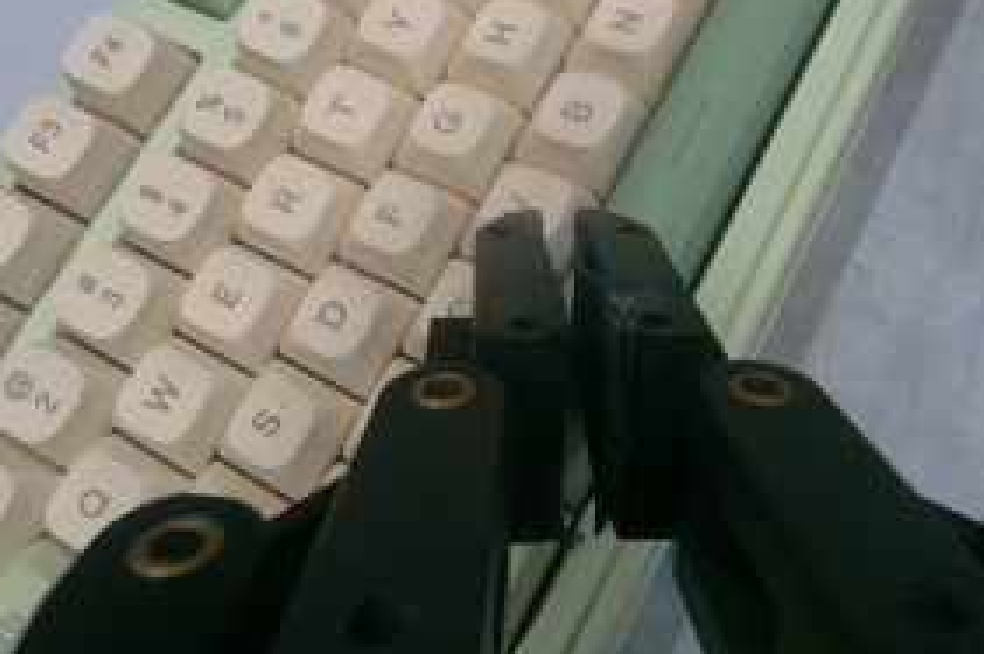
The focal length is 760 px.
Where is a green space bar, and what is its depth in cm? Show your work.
Position in the image: (691, 166)
Edges: (695, 48), (789, 96)
Size in pixels = √((789 - 695)² + (96 - 48)²) = 106 px
True size ≈ 1.7 cm
Distance from the camera = focal length · true size / size in pixels = 760 · 1.7 / 106 = 12.2 cm
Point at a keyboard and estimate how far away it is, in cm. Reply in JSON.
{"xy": [355, 78], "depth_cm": 13.2}
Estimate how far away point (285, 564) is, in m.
0.065
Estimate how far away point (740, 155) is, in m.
0.120
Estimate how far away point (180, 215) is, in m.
0.127
